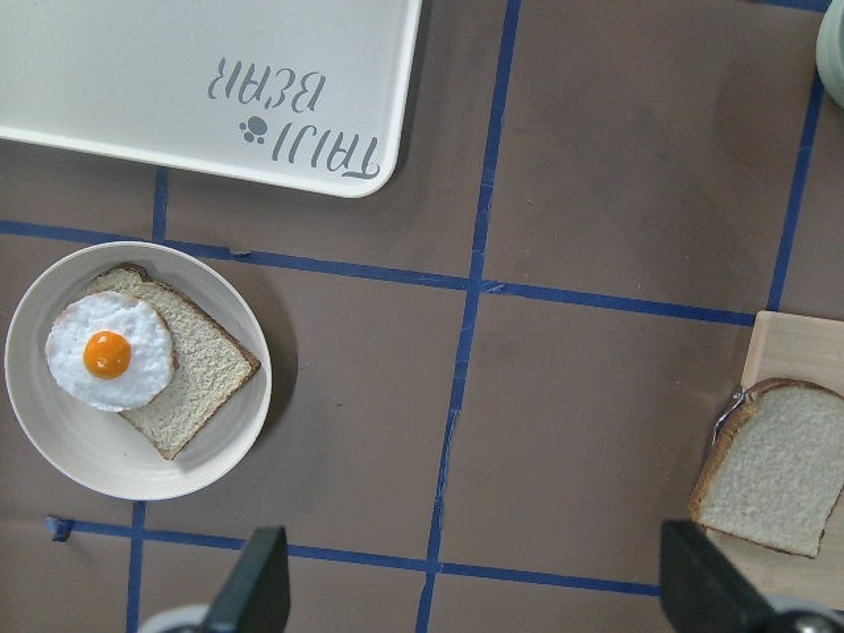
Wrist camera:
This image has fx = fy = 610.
Q1. In the real world, how wide is the fried egg? A rough figure will do.
A1. 0.09 m.

Q2. Next, the distance between the bread near (766, 491) and the plate near (92, 445). A rough figure will do.
A2. 0.53 m.

